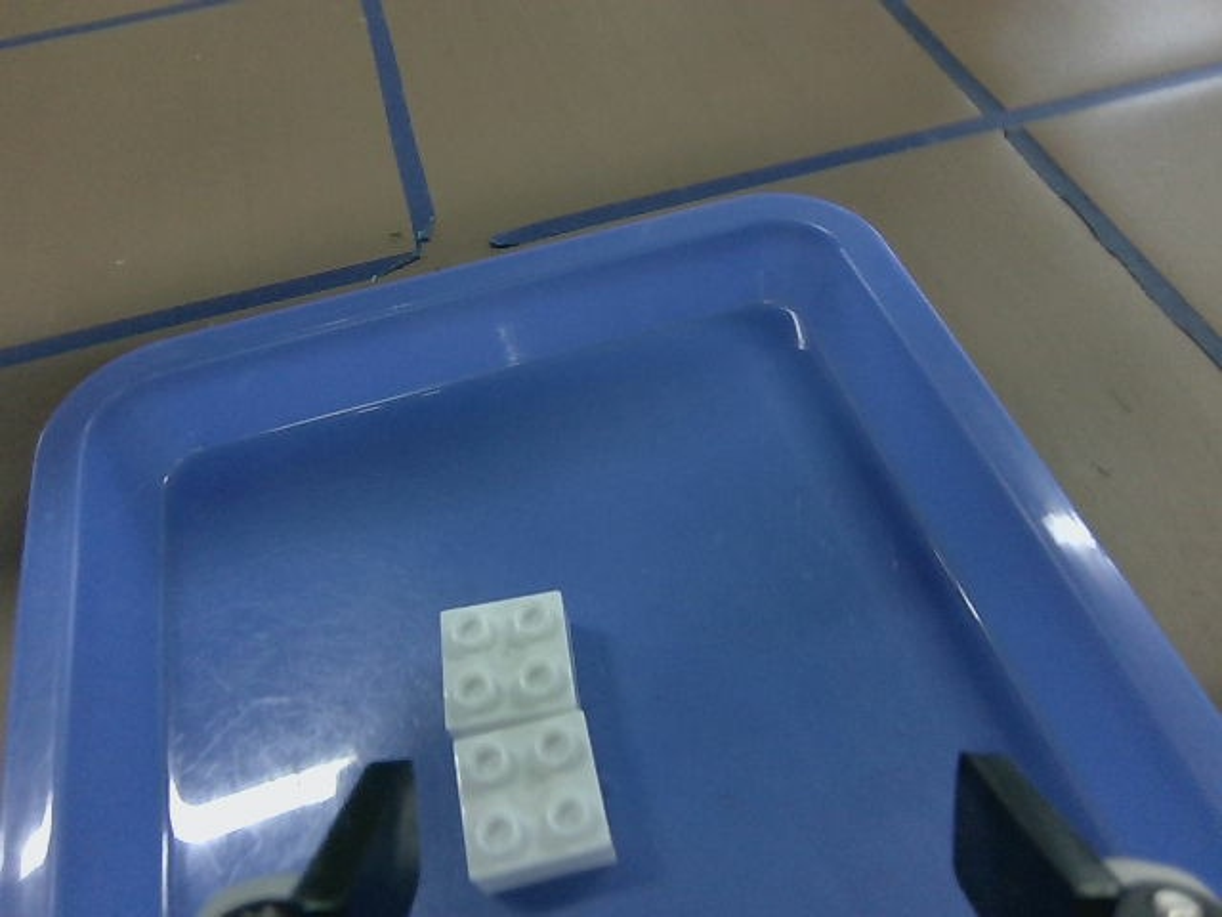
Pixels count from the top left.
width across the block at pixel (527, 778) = 0.032 m
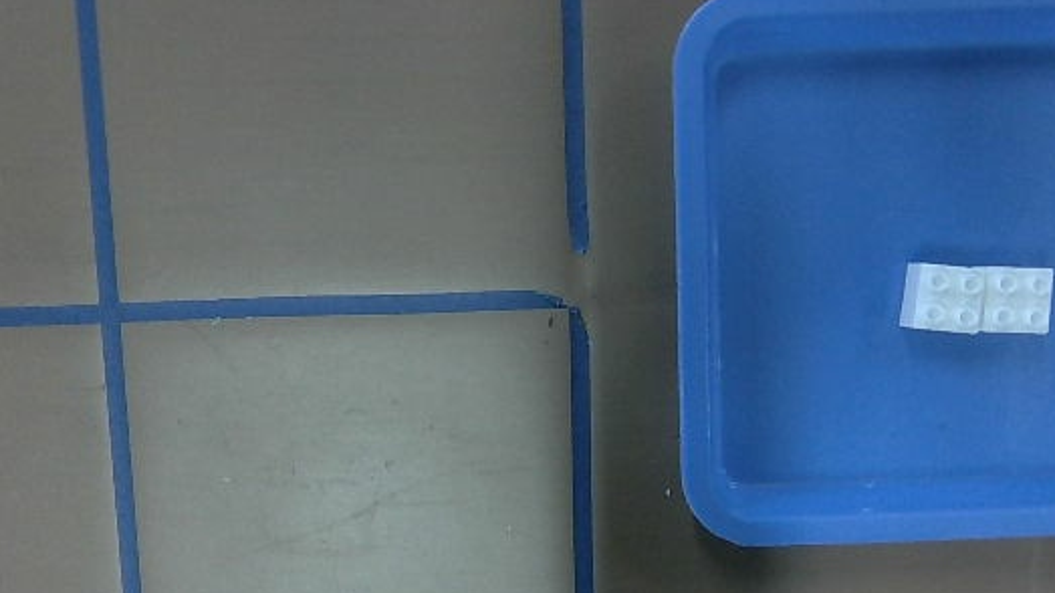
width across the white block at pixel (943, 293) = 0.037 m
